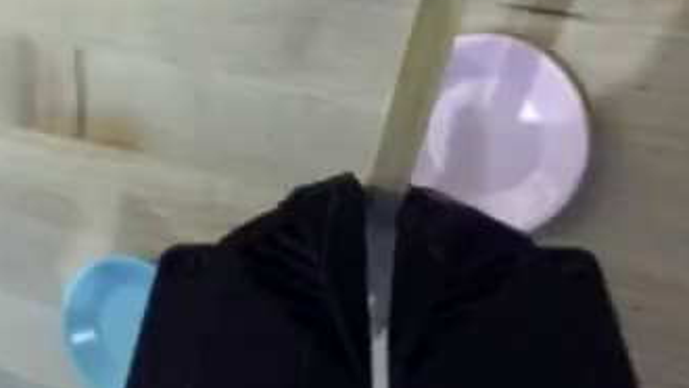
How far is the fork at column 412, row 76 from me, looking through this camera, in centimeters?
Approximately 18.3 cm.
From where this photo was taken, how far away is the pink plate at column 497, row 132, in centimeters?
Approximately 29.2 cm.
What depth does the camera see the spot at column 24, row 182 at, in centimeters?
Close to 39.2 cm.
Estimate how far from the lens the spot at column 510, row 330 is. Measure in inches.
About 5.5 in.
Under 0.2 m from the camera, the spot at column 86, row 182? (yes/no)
no
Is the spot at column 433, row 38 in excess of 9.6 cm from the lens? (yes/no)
yes
